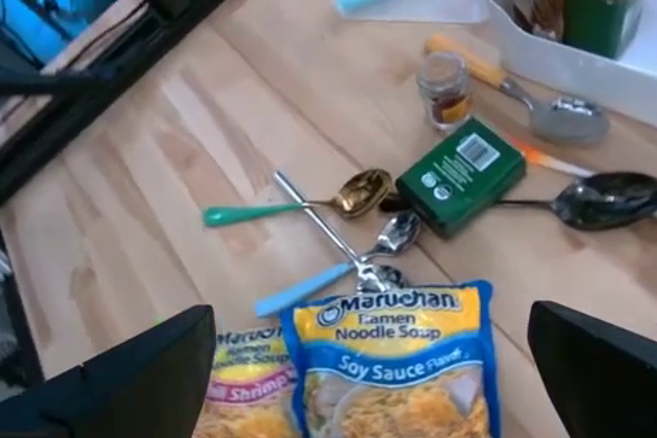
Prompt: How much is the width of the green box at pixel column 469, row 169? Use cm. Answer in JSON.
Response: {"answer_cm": 8.2}

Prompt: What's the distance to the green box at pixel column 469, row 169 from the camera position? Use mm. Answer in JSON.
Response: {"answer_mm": 345}

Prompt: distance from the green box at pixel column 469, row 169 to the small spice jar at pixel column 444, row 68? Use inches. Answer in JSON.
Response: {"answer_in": 3.3}

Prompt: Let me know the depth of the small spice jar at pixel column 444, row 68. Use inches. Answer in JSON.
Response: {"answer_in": 14.1}

